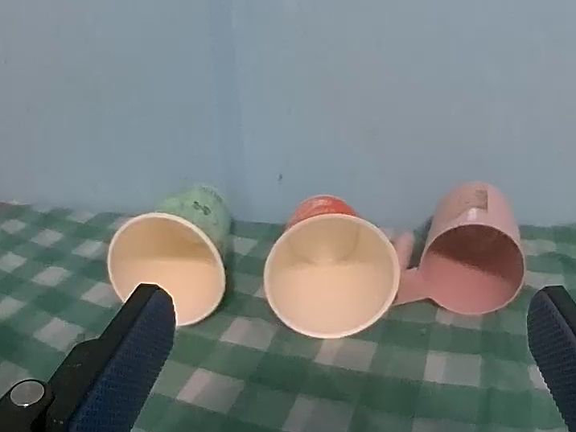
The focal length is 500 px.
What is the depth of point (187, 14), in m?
0.443
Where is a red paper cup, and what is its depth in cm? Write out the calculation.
Position in the image: (331, 275)
Edge pixels: (278, 237), (384, 314)
Size in the image = √((384 - 278)² + (314 - 237)²) = 131 px
Physical size ≈ 8.7 cm
Depth = focal length · physical size / size in the image = 500 · 8.7 / 131 = 33.2 cm
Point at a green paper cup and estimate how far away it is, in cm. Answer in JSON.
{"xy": [172, 259], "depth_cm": 35.8}
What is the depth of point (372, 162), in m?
0.465
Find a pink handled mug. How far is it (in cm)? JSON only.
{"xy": [474, 255], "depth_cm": 38.5}
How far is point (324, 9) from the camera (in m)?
0.426
